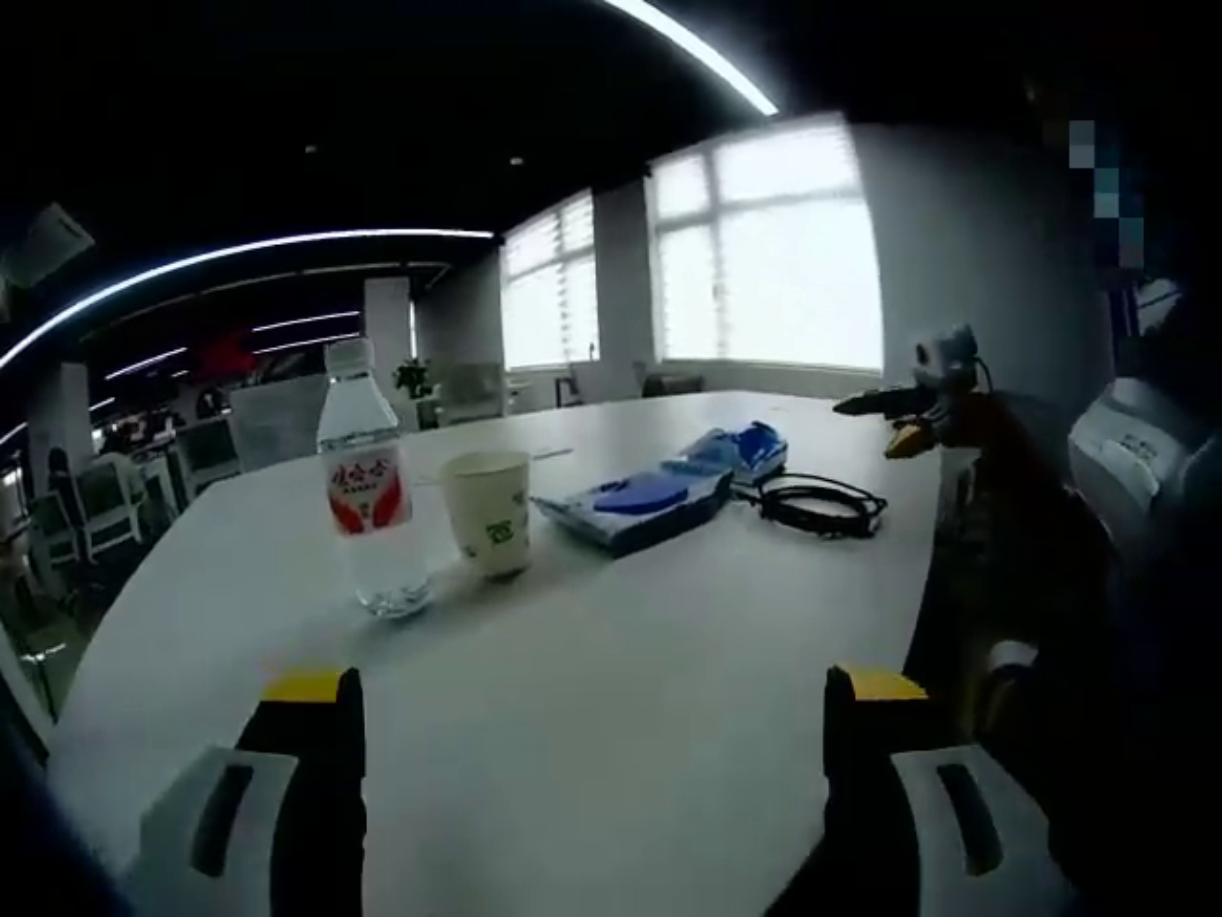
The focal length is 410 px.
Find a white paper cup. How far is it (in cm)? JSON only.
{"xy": [485, 486], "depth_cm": 25.7}
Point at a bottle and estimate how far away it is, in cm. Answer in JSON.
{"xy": [379, 535], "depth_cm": 21.3}
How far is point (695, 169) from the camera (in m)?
2.392
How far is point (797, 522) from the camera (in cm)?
34.1
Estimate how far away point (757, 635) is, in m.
0.210
